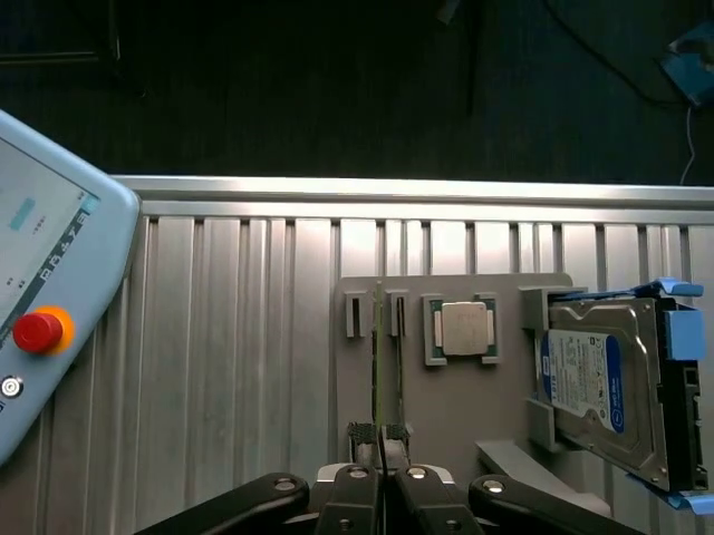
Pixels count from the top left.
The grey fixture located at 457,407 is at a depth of 372 millimetres.
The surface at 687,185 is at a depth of 1342 millimetres.
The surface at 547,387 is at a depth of 352 millimetres.
